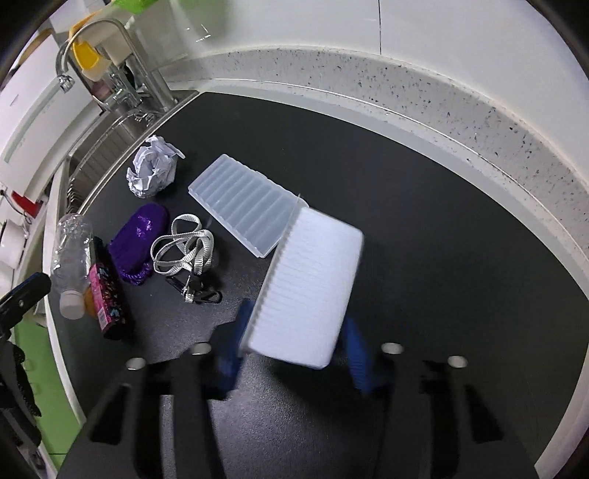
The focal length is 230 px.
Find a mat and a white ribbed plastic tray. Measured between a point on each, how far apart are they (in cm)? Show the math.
Mat: at (441, 258), depth ≈ 13.1 cm
White ribbed plastic tray: at (309, 290), depth ≈ 9.4 cm
Difference in the image plane ≈ 9.4 cm
Depth difference = 13.1 − 9.4 = 3.7 cm
Straight-line distance = √(difference in the image plane² + depth difference²) = √(9.4² + 3.7²) = 10.1 cm
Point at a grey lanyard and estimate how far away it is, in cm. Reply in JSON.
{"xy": [183, 247], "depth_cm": 17.1}
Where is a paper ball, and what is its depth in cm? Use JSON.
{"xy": [151, 172], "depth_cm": 17.9}
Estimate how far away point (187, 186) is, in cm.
20.2
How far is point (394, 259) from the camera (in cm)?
13.8
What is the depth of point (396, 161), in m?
0.169
